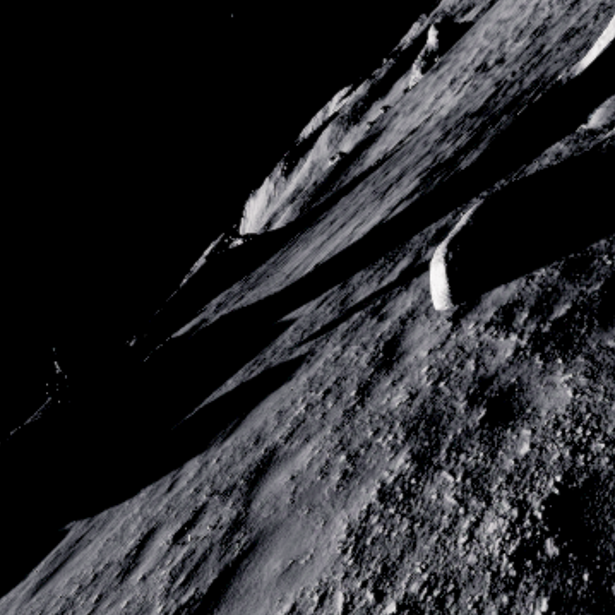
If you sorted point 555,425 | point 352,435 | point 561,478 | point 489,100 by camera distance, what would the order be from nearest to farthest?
point 561,478, point 555,425, point 352,435, point 489,100

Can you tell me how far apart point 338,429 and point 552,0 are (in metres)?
46.2

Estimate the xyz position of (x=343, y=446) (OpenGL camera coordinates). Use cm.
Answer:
(34, -137, -525)

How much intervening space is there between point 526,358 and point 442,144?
20825mm

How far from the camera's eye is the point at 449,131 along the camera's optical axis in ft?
87.9

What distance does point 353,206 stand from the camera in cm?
2860

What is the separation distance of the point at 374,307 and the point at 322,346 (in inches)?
40.9

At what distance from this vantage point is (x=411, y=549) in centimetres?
333

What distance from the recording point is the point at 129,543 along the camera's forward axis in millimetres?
7261

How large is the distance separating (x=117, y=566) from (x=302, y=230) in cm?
3781

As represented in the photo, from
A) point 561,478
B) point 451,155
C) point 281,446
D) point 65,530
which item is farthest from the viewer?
point 451,155

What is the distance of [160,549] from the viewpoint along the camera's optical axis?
20.7ft

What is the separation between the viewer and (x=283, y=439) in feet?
21.6

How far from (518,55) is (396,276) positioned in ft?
97.5

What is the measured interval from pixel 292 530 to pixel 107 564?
13.5ft

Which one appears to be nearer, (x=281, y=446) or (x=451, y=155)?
(x=281, y=446)

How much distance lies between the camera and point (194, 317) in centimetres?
4492

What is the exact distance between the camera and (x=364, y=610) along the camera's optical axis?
123 inches

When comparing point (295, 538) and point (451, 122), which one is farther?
point (451, 122)

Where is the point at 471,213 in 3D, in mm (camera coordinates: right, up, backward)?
(1960, 1096, -6935)

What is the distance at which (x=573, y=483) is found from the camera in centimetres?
296

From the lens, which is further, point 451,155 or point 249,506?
point 451,155

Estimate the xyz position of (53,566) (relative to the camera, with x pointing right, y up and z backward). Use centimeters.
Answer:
(-452, -461, -905)
